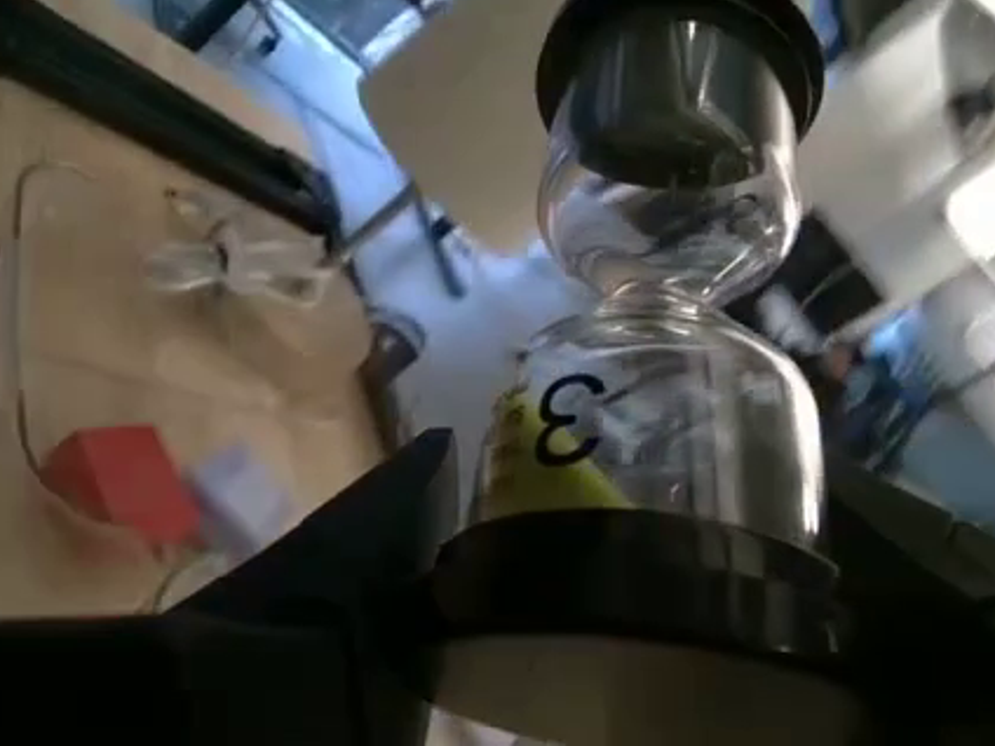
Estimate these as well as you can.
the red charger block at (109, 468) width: 6.4 cm.
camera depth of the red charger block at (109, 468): 33.4 cm.
